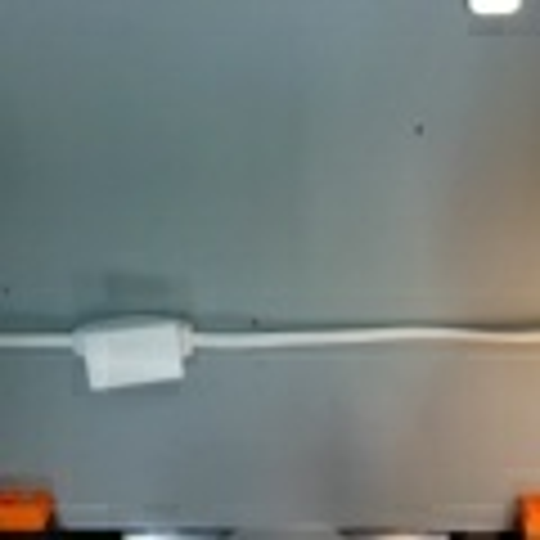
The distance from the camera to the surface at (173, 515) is 394 mm.
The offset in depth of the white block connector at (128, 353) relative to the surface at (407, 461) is -52 mm.
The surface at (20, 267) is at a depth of 335 mm.
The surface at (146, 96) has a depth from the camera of 305 mm.
